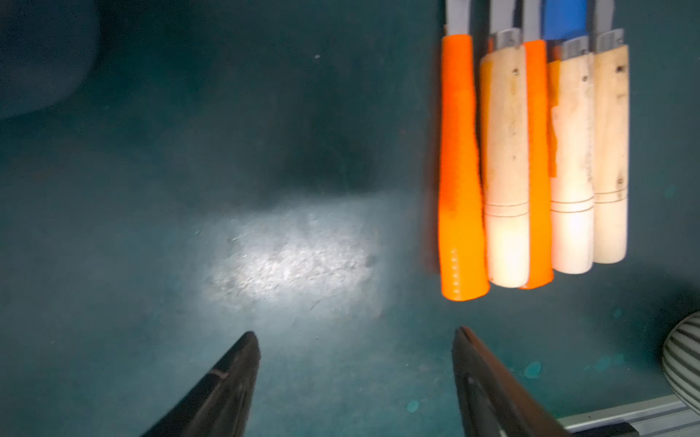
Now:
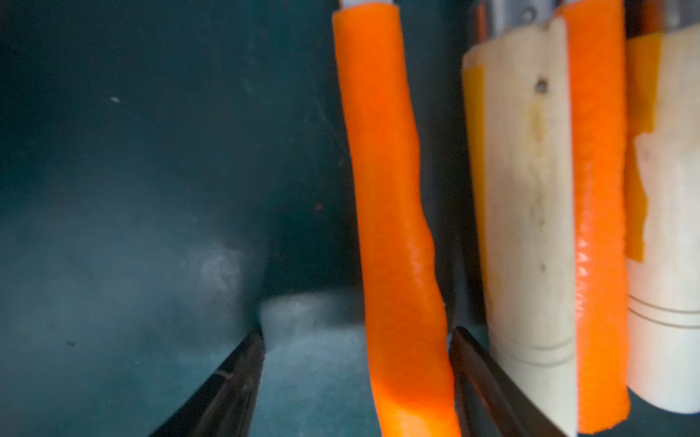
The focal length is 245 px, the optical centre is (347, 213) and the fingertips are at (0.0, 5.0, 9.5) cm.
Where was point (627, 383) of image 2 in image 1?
[551, 260]
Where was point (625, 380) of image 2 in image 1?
[550, 258]
